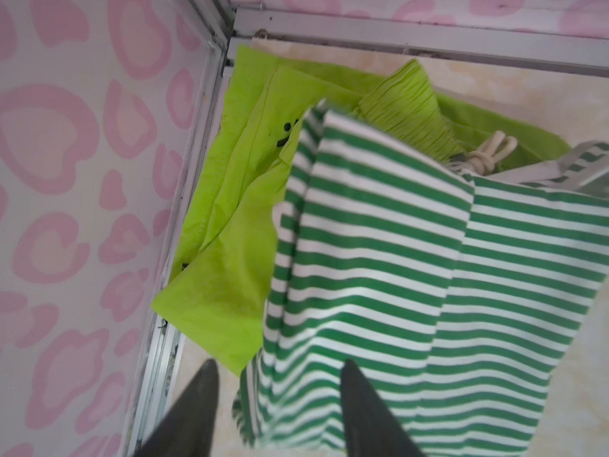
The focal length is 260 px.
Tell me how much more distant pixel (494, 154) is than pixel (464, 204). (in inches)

approx. 2.2 inches

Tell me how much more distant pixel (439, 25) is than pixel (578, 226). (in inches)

approx. 2.7 inches

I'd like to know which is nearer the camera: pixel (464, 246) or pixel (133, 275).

pixel (464, 246)

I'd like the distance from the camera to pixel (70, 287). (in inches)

approx. 8.3 inches

